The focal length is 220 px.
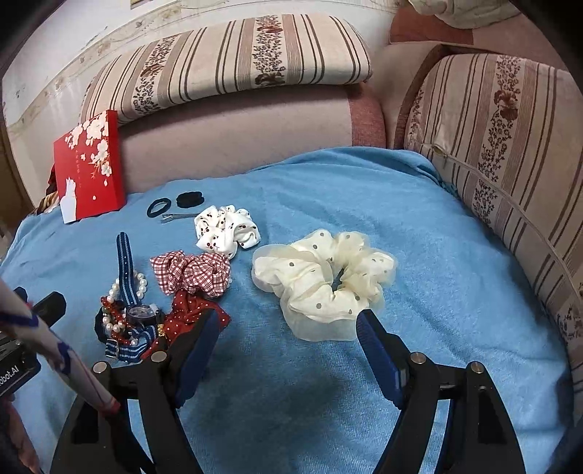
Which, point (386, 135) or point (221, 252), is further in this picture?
point (386, 135)

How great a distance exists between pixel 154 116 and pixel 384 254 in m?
0.545

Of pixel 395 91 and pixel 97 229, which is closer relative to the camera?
pixel 97 229

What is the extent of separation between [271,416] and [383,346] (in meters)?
0.114

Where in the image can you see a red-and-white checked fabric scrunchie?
(192, 274)

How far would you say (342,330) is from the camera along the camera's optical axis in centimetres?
16.3

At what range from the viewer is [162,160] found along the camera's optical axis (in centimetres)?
43.7

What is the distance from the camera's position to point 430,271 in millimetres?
215

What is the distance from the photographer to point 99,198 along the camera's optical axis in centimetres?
36.3

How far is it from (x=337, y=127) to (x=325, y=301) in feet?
1.370

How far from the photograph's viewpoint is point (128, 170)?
0.431 m

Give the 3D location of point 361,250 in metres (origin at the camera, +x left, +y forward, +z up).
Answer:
(-0.067, 0.200, 0.001)

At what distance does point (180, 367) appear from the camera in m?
0.067

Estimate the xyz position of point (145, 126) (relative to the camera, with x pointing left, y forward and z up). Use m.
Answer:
(0.338, 0.390, 0.297)

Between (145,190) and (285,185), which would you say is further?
(145,190)

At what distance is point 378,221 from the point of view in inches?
10.78

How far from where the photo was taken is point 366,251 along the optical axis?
0.197 meters

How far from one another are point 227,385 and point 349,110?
0.534 metres
